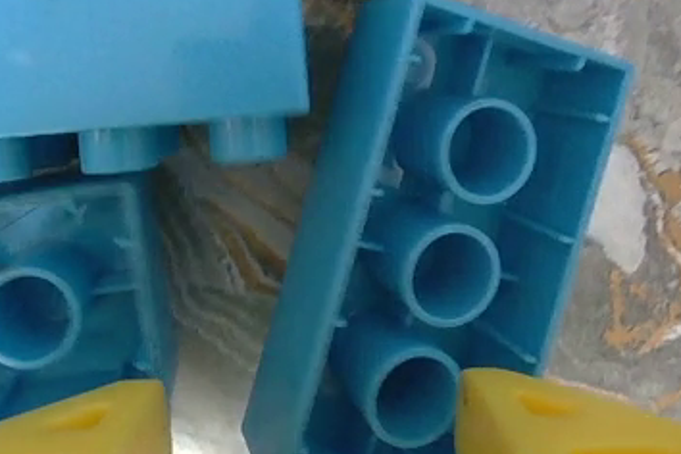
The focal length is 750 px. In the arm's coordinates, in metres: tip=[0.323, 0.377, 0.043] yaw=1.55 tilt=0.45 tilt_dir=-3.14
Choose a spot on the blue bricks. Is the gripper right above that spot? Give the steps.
Blue bricks: pixel (22, 72)
Going straight down, the gripper lands at: (313, 410)
Offset right in the picture ≈ -0.033 m
Offset up in the picture ≈ 0.042 m
Picture right, in the arm's axes = (cos(yaw), sin(yaw)) = (cos(1.55), sin(1.55)) = (0.021, 1.000)
Picture up, in the arm's axes = (-sin(yaw), cos(yaw)) = (-1.000, 0.021)
Move = offset right × picture right + offset up × picture up = -0.033 × (0.021, 1.000) + 0.042 × (-1.000, 0.021) = (-0.043, -0.032) m
Goal = tip + move = (0.323, 0.377) + (-0.043, -0.032) = (0.280, 0.345) m
Distance to move = √((-0.043)² + (-0.032)²) = 0.054 m
Lined up (within 0.02 m)? 0.054 ≥ 0.02, so no
